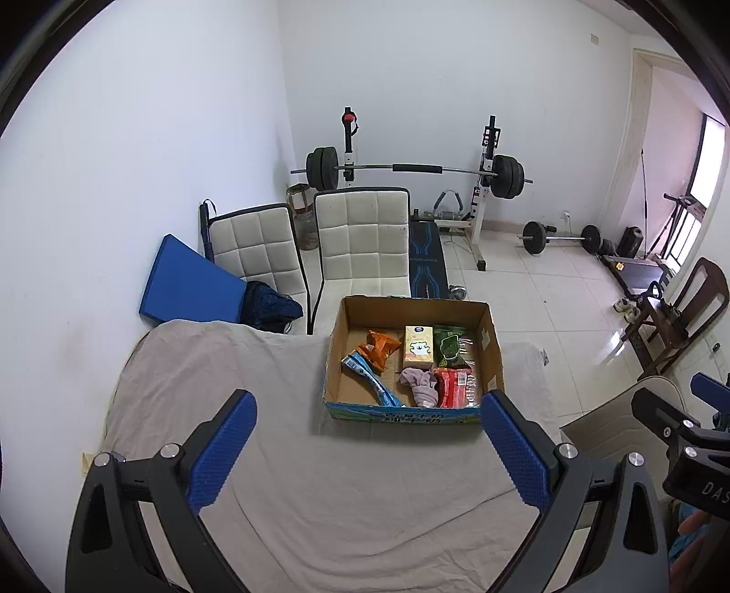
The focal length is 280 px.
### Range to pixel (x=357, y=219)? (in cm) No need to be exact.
Approximately 109 cm

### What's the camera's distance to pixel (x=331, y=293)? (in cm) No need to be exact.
Approximately 121 cm

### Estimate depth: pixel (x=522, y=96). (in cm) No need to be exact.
Approximately 136 cm

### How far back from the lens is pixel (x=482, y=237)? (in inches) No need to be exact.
Approximately 87 in

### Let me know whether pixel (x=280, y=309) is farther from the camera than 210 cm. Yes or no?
No

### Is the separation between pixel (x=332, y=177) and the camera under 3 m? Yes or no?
Yes

